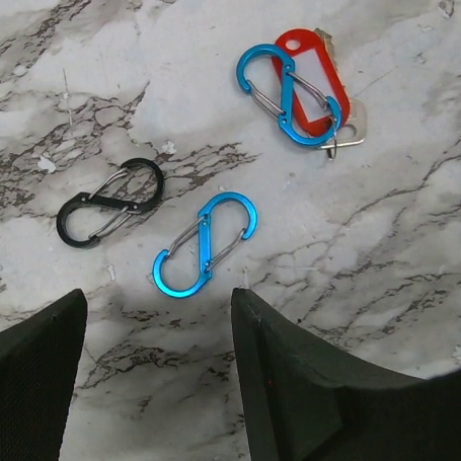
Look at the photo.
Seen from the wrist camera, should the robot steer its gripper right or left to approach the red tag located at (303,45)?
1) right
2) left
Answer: 1
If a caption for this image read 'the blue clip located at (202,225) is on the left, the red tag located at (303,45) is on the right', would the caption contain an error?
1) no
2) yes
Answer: 1
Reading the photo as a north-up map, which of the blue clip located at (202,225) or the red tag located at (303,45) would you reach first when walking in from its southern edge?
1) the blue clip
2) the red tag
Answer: 1
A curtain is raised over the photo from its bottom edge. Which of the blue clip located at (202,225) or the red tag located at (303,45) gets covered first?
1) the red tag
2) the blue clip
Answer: 2
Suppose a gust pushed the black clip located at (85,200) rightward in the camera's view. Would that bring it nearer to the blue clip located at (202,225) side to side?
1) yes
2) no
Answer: 1
